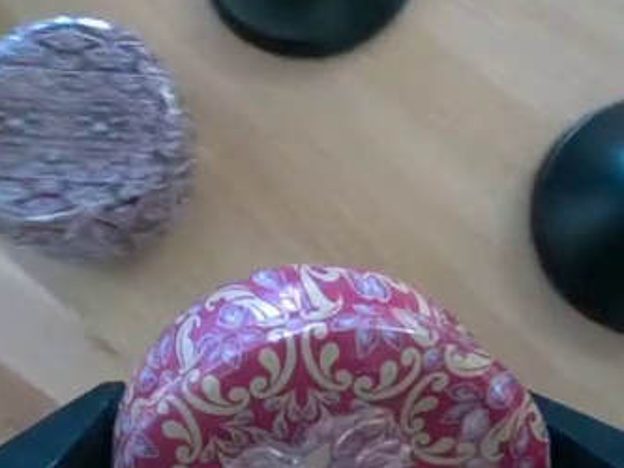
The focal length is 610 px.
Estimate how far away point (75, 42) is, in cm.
15.2
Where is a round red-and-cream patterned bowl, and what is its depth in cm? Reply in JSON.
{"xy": [328, 440], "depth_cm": 8.1}
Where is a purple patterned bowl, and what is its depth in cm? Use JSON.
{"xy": [72, 133], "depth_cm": 14.9}
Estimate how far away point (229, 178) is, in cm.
18.6
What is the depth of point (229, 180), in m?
0.186
